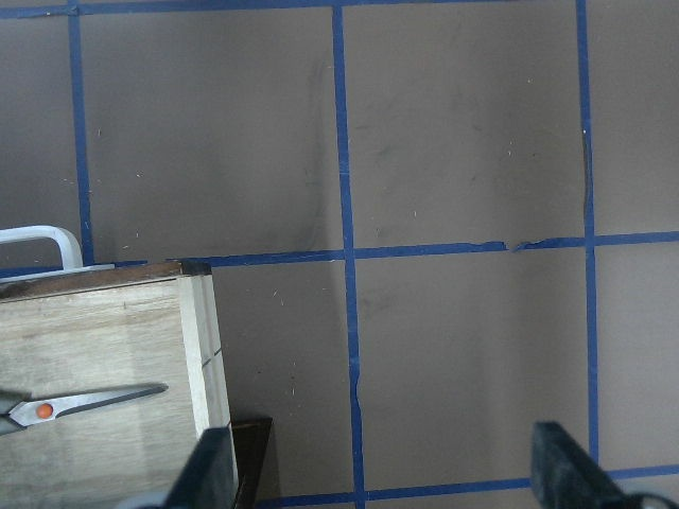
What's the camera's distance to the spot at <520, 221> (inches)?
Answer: 18.8 inches.
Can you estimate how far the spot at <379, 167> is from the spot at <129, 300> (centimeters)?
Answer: 25.3 centimeters.
